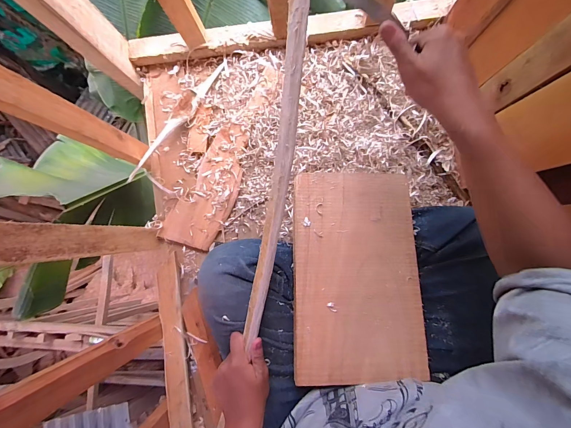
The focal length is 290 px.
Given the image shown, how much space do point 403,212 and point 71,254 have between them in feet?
1.749

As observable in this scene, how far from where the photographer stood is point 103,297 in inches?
70.25

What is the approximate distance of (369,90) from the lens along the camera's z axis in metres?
0.649

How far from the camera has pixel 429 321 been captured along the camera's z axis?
1.498 ft

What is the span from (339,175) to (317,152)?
169 millimetres

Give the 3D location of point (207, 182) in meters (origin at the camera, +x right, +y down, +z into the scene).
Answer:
(-0.181, -0.073, 0.662)

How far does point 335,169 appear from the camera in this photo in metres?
0.652

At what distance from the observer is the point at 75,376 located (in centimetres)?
43.7

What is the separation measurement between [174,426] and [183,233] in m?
0.423

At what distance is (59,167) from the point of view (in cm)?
101.8

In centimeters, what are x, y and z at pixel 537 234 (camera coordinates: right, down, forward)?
(25.4, 2.1, 28.6)

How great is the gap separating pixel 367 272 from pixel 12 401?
489 mm

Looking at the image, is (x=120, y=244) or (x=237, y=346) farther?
(x=120, y=244)

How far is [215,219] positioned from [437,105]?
50.1cm

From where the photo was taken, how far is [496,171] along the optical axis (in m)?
0.297

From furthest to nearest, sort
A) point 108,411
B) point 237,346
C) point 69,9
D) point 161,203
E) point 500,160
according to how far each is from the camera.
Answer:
point 108,411 → point 161,203 → point 69,9 → point 237,346 → point 500,160

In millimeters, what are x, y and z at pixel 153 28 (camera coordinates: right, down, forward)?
(-562, -790, 1216)

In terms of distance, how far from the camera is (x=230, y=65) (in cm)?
67.8

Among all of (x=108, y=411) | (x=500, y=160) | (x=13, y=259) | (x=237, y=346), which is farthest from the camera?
(x=108, y=411)

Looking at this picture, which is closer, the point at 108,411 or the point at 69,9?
the point at 69,9

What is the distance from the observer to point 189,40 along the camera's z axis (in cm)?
62.1

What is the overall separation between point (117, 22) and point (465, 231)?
1676mm
